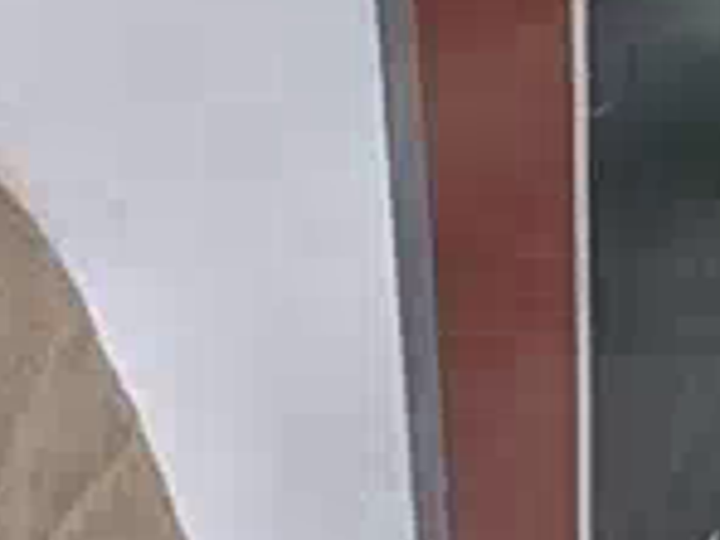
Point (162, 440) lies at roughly 456 mm from the camera.
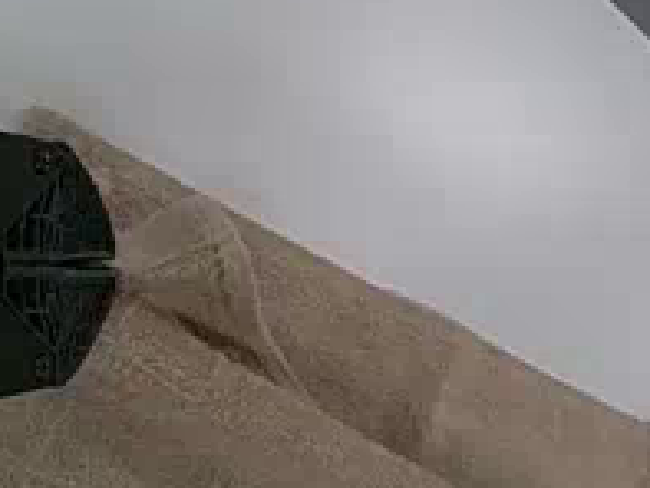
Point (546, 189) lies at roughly 414 mm from the camera.
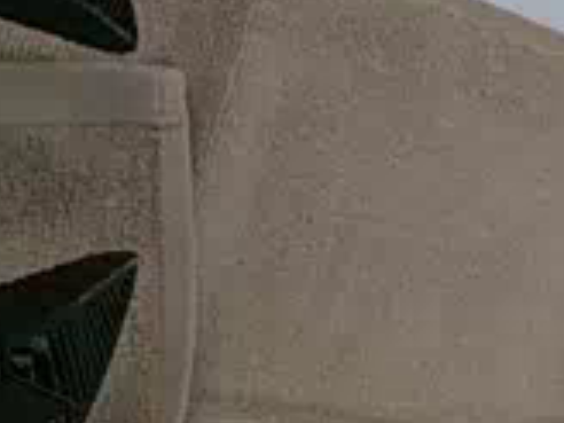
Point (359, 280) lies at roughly 254 mm from the camera.
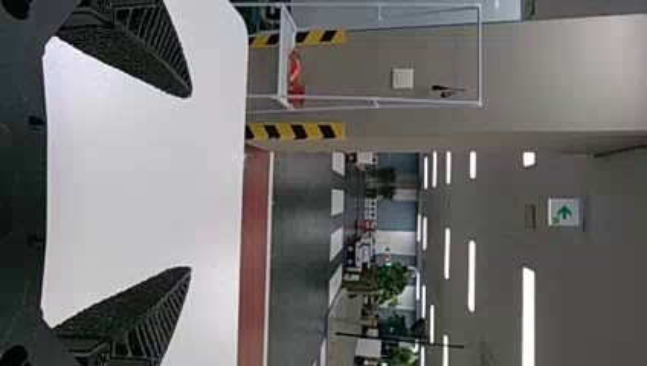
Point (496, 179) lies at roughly 4955 mm from the camera.
